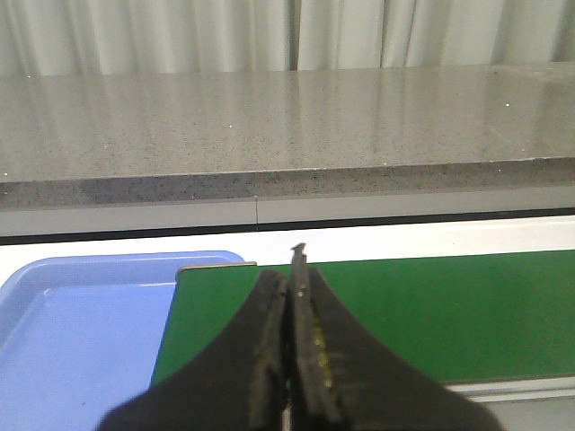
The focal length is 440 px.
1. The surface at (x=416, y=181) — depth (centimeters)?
60.0
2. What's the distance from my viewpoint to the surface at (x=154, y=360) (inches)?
16.6
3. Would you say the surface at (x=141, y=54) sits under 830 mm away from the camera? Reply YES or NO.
NO.
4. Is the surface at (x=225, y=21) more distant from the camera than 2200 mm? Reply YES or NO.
NO.
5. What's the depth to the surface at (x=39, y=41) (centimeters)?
105.2
